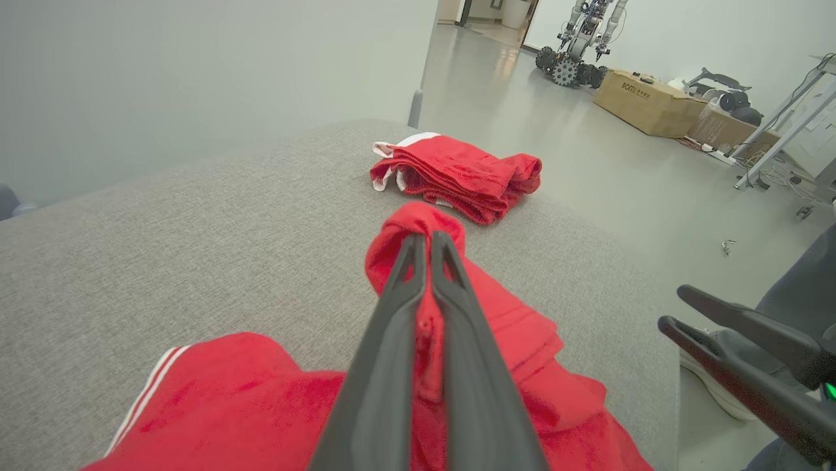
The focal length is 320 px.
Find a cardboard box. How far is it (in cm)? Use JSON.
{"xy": [651, 105], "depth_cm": 205.5}
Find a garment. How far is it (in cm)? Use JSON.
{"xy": [442, 169], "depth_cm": 29.8}
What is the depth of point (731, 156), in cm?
221.1
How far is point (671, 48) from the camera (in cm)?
246.7
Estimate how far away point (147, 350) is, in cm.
16.6
